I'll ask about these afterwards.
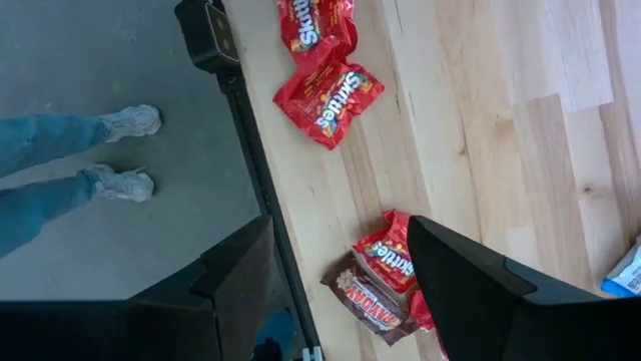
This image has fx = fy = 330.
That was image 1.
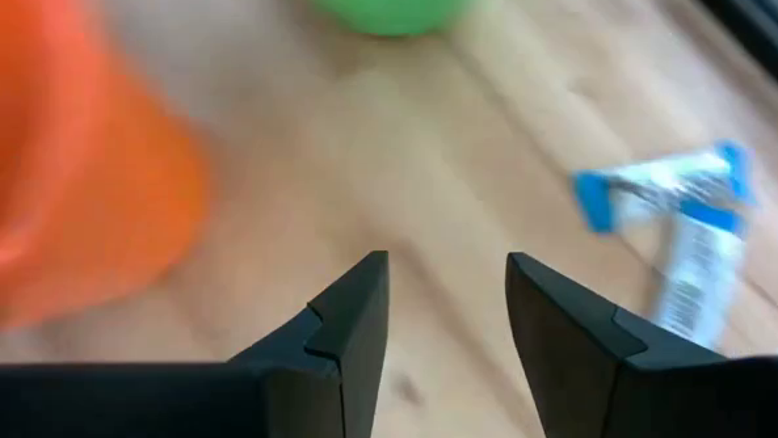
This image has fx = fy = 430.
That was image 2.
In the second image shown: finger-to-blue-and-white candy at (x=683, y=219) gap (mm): 184
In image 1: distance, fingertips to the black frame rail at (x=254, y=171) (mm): 225
